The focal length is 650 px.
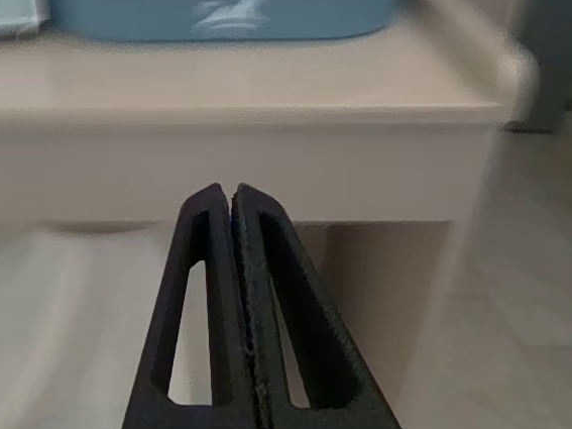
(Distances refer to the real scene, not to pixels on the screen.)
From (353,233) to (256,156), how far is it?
1.253 feet

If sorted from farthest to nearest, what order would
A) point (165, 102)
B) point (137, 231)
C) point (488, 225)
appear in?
point (488, 225) → point (137, 231) → point (165, 102)

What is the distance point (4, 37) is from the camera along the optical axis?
1.757 ft

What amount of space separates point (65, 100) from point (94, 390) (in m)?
0.384

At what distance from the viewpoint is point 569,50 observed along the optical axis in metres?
2.399

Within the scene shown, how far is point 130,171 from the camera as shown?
48.5 cm

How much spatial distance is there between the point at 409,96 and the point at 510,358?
3.874ft

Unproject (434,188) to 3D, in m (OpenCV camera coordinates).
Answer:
(0.113, -0.021, 0.544)

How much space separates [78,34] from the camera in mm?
546

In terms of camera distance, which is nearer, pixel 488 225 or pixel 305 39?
pixel 305 39

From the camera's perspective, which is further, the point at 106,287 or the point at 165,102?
the point at 106,287

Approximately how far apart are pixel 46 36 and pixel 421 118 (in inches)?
12.44

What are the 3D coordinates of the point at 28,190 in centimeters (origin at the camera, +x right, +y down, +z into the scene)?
(-19.7, -2.0, 48.1)

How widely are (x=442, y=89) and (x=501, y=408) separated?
1.090 m

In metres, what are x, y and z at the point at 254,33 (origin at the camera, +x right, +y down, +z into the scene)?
(-0.029, -0.152, 0.562)

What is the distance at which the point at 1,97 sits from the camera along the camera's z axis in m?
0.454

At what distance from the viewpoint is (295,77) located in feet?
1.696

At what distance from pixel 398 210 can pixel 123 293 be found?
294mm

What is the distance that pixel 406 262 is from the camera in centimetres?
68.0

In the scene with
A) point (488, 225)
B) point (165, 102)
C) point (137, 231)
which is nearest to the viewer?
point (165, 102)

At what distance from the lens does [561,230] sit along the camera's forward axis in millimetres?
1909

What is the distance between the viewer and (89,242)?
2.069 feet

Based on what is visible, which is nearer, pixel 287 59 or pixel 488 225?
pixel 287 59
